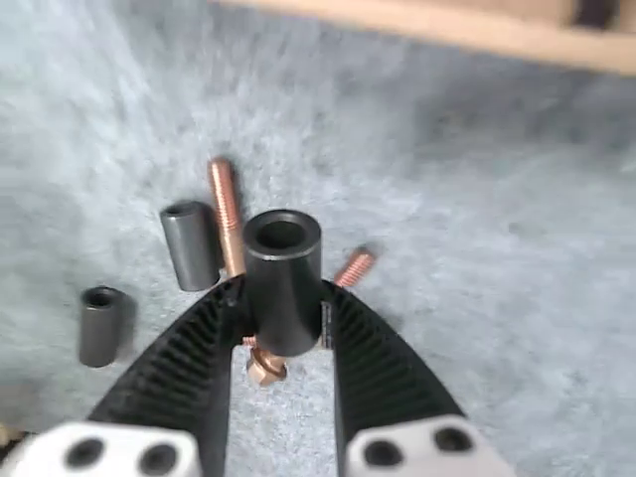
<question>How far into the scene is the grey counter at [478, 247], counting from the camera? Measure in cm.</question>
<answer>Its depth is about 18.5 centimetres.</answer>
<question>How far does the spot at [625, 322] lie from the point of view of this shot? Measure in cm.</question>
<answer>It's roughly 19.8 centimetres from the lens.</answer>
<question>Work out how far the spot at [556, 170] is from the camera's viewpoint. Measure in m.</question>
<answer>Roughly 0.170 metres.</answer>
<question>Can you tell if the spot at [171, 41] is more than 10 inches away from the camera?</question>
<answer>No</answer>
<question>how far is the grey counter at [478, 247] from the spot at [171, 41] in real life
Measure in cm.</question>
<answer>14.0 centimetres</answer>
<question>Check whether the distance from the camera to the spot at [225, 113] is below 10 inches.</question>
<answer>Yes</answer>
